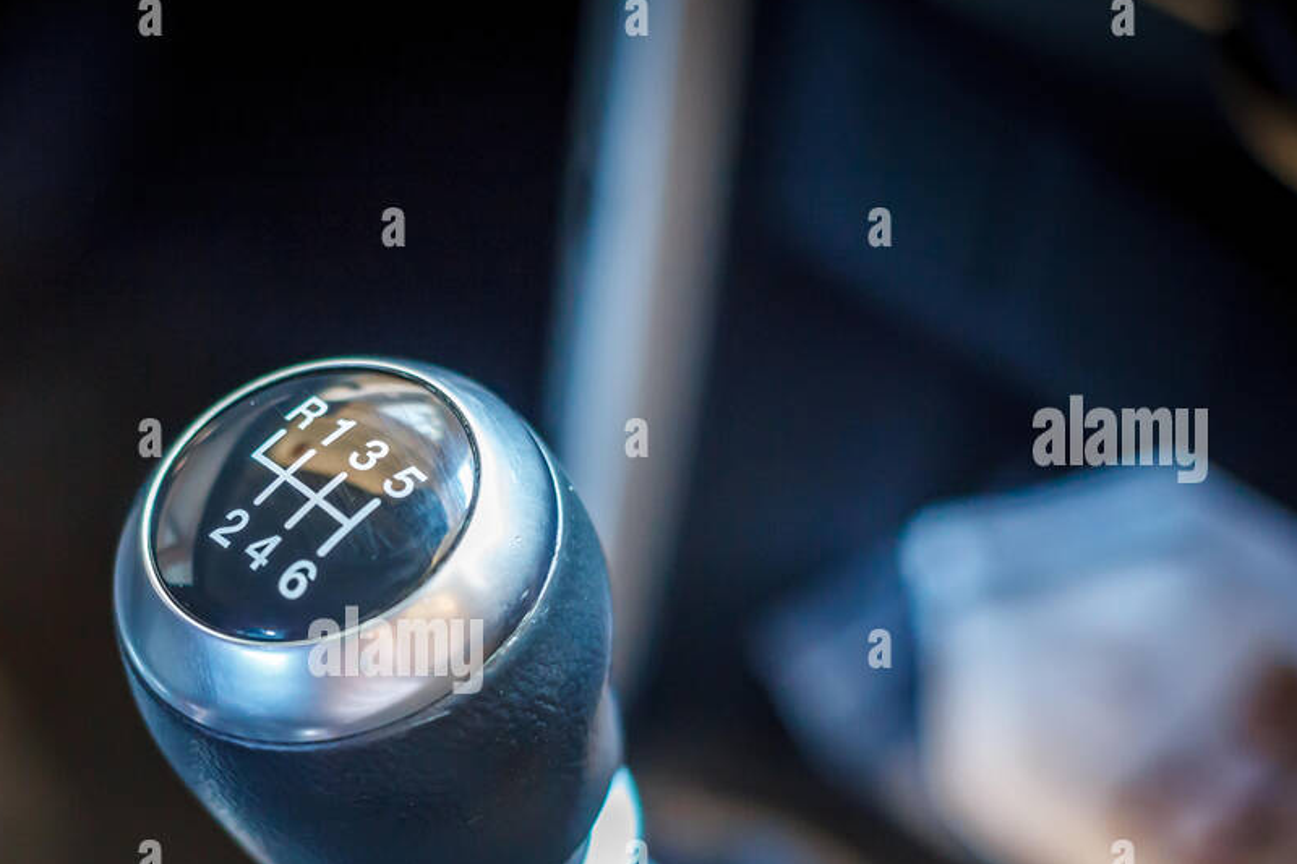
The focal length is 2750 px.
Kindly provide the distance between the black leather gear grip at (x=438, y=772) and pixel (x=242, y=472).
40 mm
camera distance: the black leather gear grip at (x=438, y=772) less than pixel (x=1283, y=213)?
Yep
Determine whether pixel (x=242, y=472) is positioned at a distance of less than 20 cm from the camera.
Nope
